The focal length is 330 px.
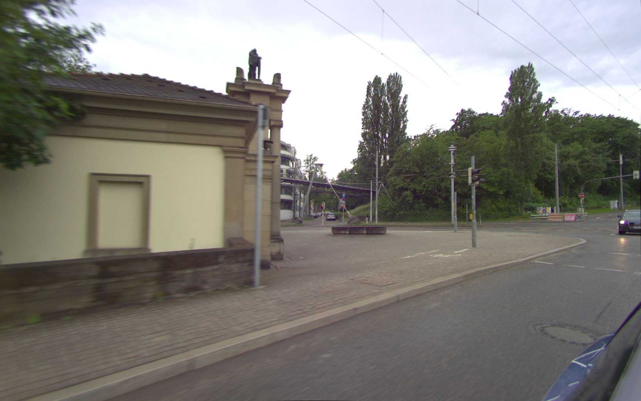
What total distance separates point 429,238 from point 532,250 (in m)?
8.36

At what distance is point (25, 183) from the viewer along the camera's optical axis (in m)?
6.80

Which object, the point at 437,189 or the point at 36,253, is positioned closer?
the point at 36,253

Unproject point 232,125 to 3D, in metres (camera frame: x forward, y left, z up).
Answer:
(8.04, 2.03, 1.67)

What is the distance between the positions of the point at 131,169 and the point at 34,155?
5.48 feet

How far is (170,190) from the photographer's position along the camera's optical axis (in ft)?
25.0

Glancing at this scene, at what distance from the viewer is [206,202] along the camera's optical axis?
7.86 m

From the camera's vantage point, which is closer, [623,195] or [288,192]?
[288,192]

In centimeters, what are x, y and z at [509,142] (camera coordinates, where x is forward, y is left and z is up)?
(4633, -2707, 729)

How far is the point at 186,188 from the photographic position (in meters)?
7.75

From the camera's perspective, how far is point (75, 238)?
7022 millimetres

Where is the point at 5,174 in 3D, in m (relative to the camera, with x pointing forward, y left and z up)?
(6.71, 6.29, 0.43)

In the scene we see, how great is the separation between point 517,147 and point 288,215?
138ft

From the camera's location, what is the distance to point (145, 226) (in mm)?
7423

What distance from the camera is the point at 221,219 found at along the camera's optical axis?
7.95 metres

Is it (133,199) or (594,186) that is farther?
(594,186)

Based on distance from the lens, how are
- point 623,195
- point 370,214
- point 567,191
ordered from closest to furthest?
point 370,214, point 567,191, point 623,195

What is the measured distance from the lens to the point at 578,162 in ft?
188

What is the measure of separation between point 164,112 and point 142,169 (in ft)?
4.42

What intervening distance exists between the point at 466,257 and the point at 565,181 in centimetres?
6691

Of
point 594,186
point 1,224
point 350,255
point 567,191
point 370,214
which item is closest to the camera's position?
point 1,224

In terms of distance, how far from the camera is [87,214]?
280 inches

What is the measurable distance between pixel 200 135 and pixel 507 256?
8531 millimetres
